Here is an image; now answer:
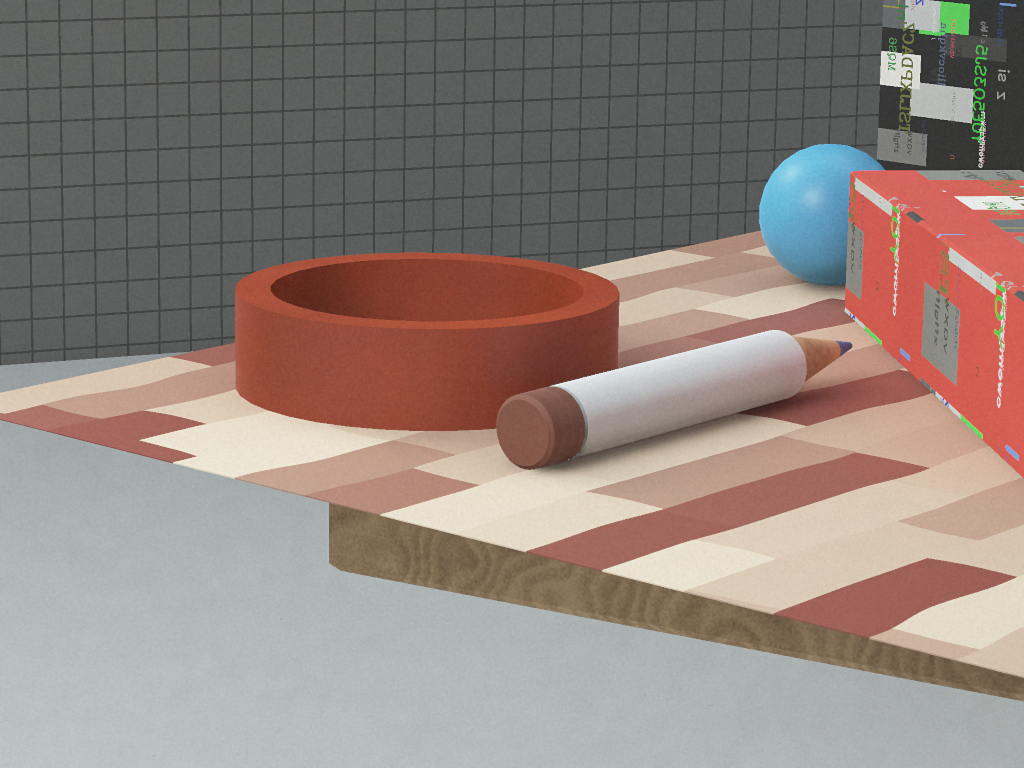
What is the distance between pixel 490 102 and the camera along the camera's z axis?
373.5 centimetres

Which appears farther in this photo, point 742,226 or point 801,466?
point 742,226

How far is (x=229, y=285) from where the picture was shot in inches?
144.15

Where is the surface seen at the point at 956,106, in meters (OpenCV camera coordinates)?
(0.139, -0.087, 1.031)

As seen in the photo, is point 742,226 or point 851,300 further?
point 742,226

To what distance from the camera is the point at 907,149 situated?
1.046m

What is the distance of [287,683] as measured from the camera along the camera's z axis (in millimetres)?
2528

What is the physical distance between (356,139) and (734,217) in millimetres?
489

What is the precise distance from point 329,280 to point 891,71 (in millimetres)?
286

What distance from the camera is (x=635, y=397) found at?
73.8 centimetres

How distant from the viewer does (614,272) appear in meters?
0.944

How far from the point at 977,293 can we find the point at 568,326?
0.310 ft

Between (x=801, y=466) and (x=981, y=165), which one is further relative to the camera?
(x=981, y=165)

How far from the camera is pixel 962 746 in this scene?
2.410m

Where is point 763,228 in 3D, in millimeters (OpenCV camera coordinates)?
(71, -44, 924)

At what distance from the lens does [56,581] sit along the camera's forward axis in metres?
2.785

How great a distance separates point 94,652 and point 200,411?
1854mm
